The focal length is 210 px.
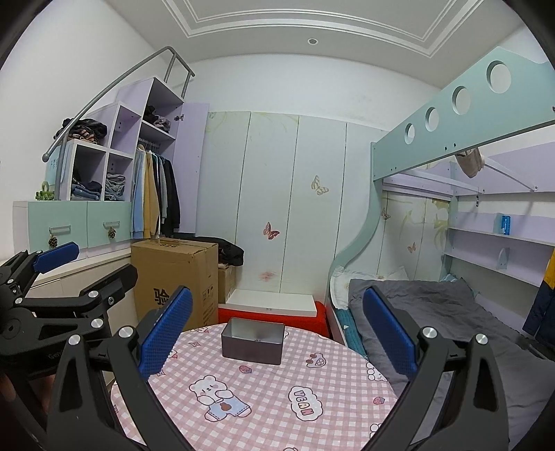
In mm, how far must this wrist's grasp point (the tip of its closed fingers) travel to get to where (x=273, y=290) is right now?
1637

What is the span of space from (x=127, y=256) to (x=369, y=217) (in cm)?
169.4

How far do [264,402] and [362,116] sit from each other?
1936 millimetres

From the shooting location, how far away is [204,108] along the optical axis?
155.9cm

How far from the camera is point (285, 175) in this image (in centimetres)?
162.2

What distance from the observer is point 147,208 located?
1184mm

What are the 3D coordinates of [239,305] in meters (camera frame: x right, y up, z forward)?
(-0.254, -0.547, 1.394)

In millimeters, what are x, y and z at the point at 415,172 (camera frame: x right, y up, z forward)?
(903, 350, 1153)

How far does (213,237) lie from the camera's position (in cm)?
155.4

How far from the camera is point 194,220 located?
5.349 feet

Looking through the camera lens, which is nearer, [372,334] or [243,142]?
[372,334]

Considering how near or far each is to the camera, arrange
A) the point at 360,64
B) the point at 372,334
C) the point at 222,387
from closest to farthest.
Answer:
the point at 222,387 → the point at 372,334 → the point at 360,64

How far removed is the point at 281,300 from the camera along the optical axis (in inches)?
60.36

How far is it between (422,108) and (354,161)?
830mm

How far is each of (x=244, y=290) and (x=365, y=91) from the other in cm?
203.1

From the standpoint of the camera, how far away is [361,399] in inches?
11.89

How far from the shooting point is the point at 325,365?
43.0 cm

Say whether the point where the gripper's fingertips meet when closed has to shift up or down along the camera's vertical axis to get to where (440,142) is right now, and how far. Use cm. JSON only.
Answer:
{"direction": "up", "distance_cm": 39.1}

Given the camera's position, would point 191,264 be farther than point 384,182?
No

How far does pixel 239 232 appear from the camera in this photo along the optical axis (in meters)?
1.675

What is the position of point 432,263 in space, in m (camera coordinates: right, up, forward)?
(1.424, -0.337, 1.562)

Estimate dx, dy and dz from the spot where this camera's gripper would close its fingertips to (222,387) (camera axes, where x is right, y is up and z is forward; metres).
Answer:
(-0.110, -0.287, 0.203)

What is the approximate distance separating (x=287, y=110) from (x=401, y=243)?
1460 mm

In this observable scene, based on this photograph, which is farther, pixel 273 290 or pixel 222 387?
pixel 273 290

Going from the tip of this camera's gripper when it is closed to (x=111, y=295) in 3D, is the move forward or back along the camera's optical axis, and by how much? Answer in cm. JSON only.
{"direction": "back", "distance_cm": 3.1}

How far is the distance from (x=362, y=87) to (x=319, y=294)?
6.084ft

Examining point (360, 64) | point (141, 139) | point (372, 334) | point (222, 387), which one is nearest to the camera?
point (222, 387)
